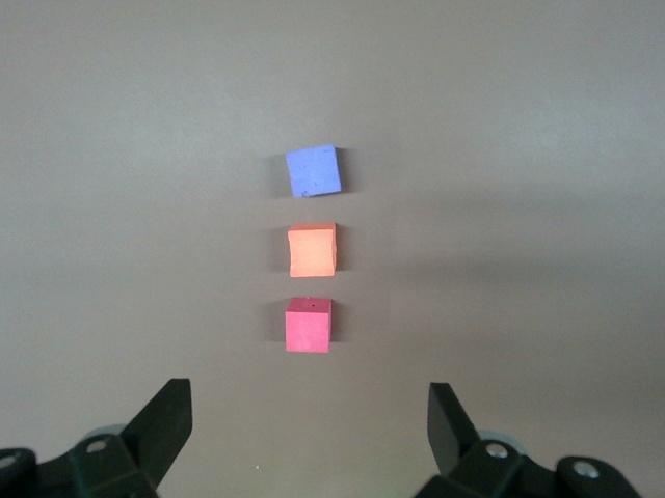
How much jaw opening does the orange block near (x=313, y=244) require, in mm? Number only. 61
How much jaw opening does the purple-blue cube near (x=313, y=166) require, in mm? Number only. 62
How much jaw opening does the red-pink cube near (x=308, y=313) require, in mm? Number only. 62
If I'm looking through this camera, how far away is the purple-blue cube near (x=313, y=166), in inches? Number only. 20.1
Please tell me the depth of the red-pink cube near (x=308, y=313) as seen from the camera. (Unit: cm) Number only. 55.5
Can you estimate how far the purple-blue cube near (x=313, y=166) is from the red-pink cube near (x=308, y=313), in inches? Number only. 7.8
